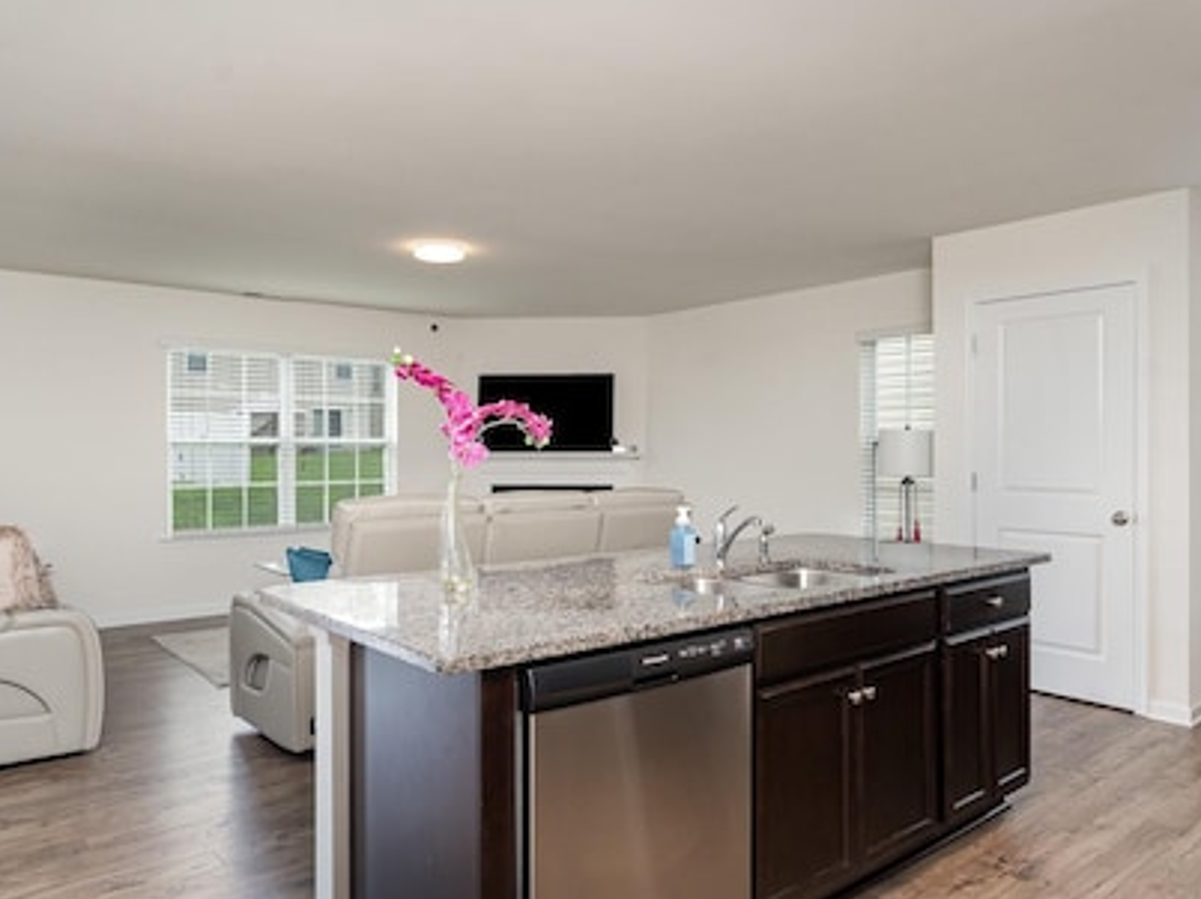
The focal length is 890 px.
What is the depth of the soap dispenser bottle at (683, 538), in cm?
281.6
